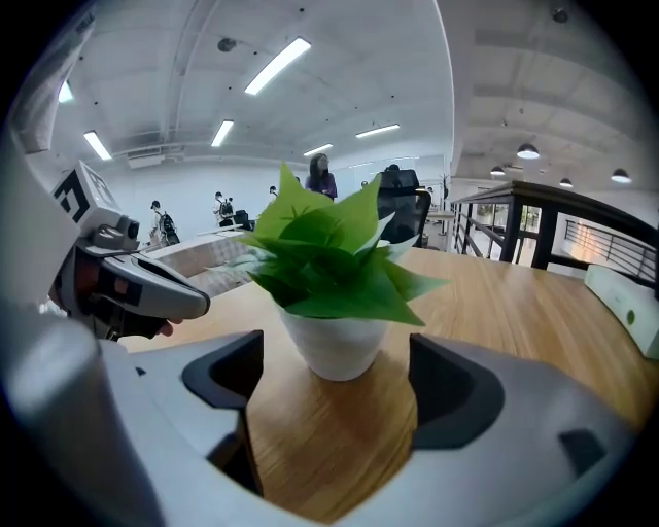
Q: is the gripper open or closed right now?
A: Open
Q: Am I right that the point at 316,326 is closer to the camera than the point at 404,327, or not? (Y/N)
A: Y
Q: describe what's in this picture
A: A gripper's dark-tipped jaws are spread in front of a leafy green plant in a white pot on a wooden table, with another gripper-like device at left and a bright office with people in the background.
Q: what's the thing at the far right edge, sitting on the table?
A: It's a long white box-like object with a small green mark on its side.
